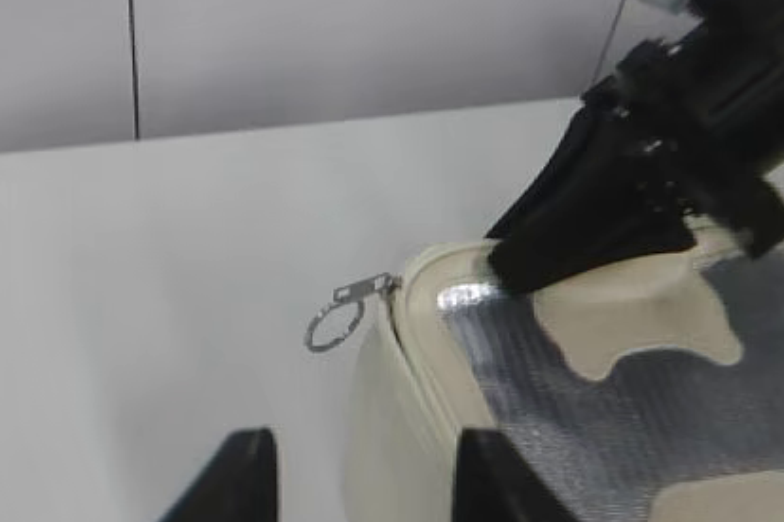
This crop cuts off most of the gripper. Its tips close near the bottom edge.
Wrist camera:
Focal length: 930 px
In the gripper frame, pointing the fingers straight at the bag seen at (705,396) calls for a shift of 121 mm right and 90 mm down.
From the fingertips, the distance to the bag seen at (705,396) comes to 238 mm.
